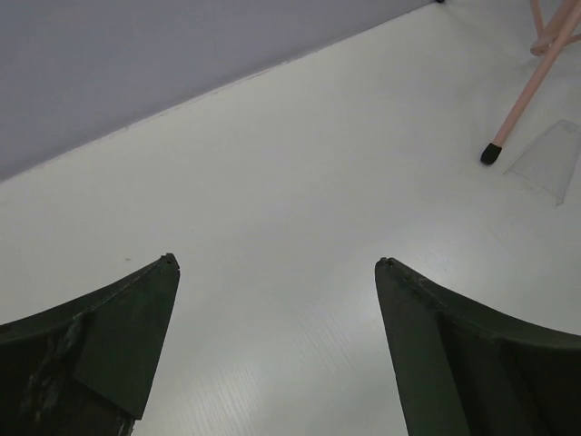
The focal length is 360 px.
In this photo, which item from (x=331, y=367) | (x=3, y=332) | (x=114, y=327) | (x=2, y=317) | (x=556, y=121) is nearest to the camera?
(x=3, y=332)

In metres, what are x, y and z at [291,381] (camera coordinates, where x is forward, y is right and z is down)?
(0.373, -0.001, 0.168)

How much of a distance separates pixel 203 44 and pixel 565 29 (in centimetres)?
44.7

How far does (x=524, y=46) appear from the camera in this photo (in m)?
0.588

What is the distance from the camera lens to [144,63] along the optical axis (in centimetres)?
47.2

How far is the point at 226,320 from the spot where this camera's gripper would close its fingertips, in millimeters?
279

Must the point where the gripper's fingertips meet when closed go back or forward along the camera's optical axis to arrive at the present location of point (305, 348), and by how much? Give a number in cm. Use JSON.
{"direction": "forward", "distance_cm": 23.9}

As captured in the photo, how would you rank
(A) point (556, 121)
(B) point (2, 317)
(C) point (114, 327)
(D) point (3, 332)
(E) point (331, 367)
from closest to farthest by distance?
(D) point (3, 332) < (C) point (114, 327) < (E) point (331, 367) < (B) point (2, 317) < (A) point (556, 121)

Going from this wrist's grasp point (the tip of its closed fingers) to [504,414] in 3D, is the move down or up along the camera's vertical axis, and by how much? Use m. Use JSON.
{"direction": "down", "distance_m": 0.017}

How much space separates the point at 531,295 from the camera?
40.7 cm

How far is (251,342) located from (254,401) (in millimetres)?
58

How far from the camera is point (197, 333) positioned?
0.397 metres

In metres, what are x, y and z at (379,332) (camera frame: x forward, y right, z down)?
(0.394, 0.096, 0.123)

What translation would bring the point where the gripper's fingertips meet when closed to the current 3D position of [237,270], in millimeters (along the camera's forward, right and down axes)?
(279, -60, 39)

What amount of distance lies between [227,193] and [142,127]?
18.2cm

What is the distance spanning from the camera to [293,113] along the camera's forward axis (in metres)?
0.535

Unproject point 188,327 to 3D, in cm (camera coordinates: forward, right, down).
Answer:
(40.0, -11.8, 11.9)

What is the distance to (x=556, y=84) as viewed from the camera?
21.59 inches

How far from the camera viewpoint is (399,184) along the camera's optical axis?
1.562 feet

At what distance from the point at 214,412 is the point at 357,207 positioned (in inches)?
11.35

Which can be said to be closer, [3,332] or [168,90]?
[3,332]

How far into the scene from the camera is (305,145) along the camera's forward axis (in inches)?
20.01

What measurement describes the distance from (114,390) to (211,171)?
1.372ft

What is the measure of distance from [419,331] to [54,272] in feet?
1.532

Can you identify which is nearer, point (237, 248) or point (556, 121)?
point (237, 248)

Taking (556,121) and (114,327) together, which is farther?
(556,121)

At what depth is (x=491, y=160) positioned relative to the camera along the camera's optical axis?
1.565ft
